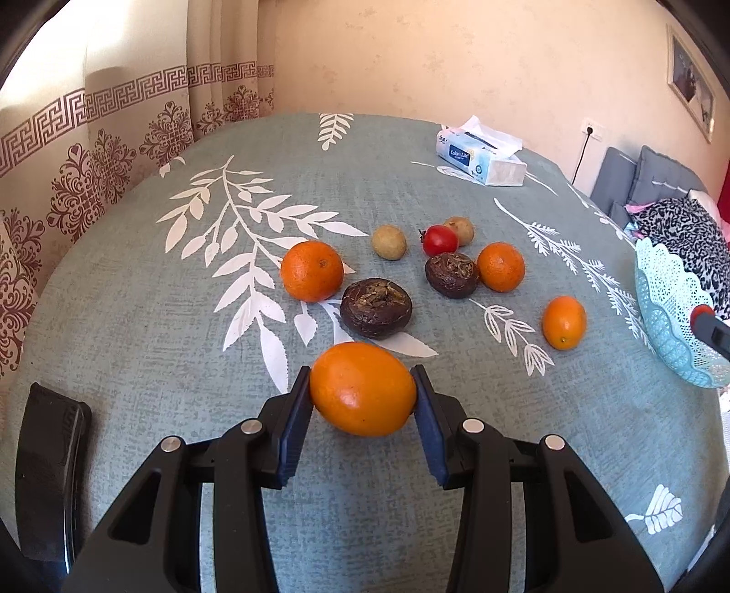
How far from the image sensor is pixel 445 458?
0.223ft

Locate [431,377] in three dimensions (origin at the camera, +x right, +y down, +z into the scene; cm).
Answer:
(3.9, 4.2, 15.0)

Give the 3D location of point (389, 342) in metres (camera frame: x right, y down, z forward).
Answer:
(0.017, 0.024, 0.164)

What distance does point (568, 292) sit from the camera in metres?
0.21

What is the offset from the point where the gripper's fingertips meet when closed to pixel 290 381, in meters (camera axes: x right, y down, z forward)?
(-0.037, 0.007, 0.009)

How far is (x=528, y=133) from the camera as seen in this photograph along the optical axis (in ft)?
3.15

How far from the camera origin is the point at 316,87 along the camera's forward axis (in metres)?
0.85

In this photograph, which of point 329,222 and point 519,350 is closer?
point 519,350

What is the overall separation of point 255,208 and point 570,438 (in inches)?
12.43

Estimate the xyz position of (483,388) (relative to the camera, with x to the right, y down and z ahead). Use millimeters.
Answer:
(70, 50, 145)

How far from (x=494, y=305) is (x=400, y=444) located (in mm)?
124

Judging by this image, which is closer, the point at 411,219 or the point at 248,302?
the point at 248,302

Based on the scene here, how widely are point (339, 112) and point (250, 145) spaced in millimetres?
744

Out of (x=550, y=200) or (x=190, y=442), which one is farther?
(x=550, y=200)

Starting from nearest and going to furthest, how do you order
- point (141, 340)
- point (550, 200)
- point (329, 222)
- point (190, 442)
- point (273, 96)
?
1. point (190, 442)
2. point (141, 340)
3. point (329, 222)
4. point (550, 200)
5. point (273, 96)

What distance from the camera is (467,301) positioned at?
0.632 feet

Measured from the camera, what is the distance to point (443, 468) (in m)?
0.07

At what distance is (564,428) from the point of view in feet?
0.41

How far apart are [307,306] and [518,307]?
15.7 cm

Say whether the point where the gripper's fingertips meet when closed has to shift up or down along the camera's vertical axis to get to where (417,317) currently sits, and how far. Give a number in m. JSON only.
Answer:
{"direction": "up", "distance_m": 0.025}

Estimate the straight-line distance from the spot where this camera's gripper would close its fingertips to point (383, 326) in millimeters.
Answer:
34

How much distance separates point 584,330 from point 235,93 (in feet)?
2.81

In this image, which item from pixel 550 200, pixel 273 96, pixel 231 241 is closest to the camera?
pixel 231 241

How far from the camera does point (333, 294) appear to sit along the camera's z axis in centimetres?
18.4

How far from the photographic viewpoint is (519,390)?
144 mm

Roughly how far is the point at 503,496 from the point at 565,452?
0.03 m

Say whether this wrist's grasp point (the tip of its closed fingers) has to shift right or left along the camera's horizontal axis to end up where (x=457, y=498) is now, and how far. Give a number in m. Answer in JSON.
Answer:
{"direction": "right", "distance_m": 0.045}
